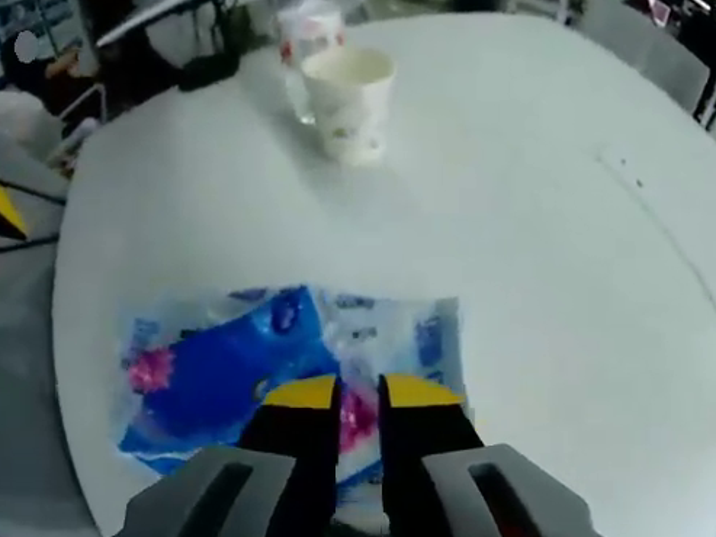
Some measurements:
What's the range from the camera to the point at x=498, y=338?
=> 16.7 cm.
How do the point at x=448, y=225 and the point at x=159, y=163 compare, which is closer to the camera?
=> The point at x=448, y=225.
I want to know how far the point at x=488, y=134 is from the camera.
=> 25.7 cm.
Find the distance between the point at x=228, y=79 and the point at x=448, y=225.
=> 36.3 cm.
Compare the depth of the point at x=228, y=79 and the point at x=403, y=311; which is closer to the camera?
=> The point at x=403, y=311.
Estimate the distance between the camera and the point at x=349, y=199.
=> 22.2 cm.
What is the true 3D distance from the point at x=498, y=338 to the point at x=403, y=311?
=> 6.2 cm.
